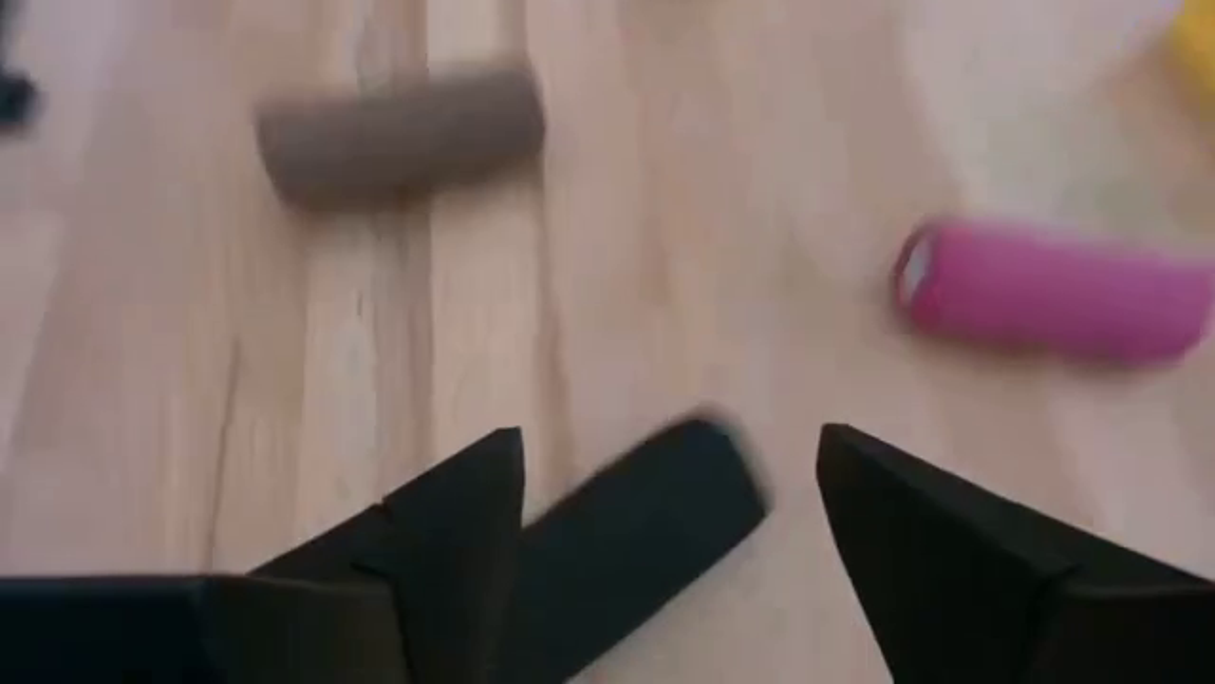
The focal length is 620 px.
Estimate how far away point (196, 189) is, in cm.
24.5
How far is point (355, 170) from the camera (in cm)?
23.3
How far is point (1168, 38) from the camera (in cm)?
31.8
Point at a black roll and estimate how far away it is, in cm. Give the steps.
Position in the image: (636, 529)
Endpoints: (568, 496), (658, 612)
Apparent span = √((658 − 568)² + (612 − 496)²) = 147 px
True span ≈ 4.2 cm
Depth = focal length × true span / apparent span = 620 × 4.2 / 147 = 17.7 cm
